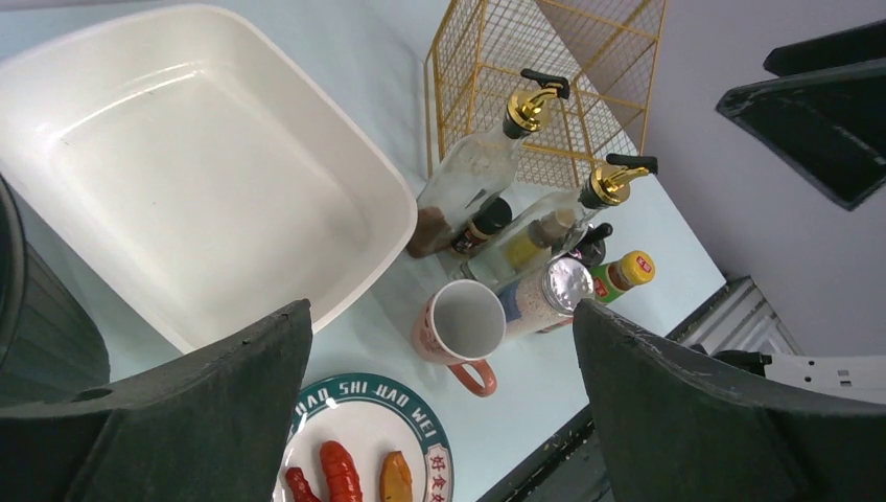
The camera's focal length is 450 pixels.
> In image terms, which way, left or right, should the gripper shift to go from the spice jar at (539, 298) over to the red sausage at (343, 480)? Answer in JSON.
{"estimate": "left"}
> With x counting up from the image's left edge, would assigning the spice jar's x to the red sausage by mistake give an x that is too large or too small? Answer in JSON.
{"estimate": "too large"}
